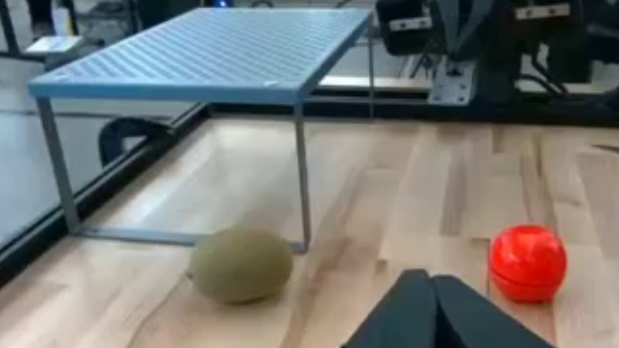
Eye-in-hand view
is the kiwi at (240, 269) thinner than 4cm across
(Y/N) N
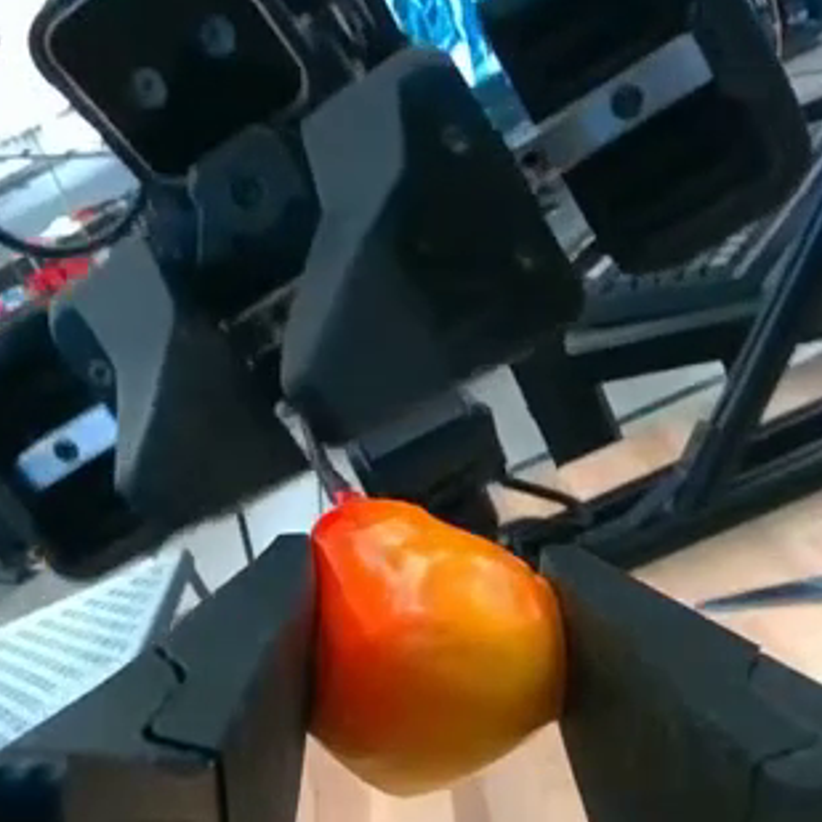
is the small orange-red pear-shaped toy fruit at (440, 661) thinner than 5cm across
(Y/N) Y
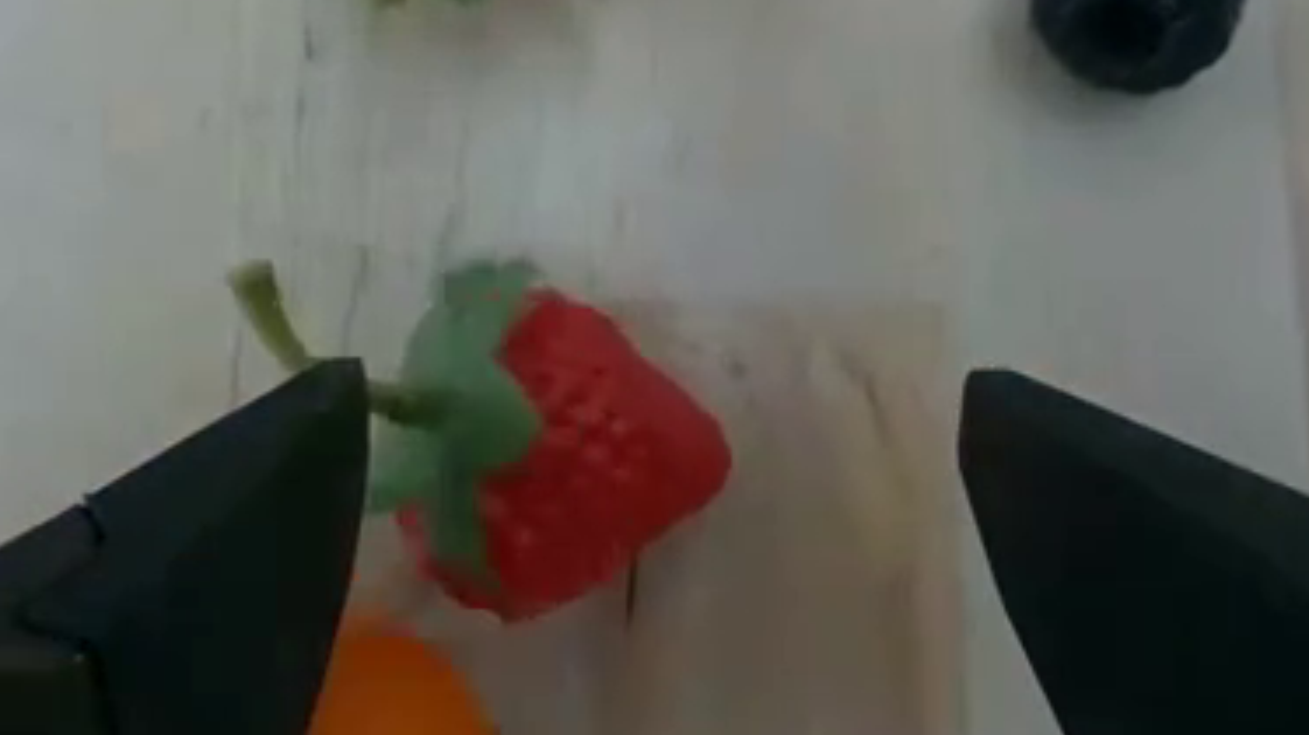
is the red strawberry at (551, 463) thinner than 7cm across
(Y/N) Y
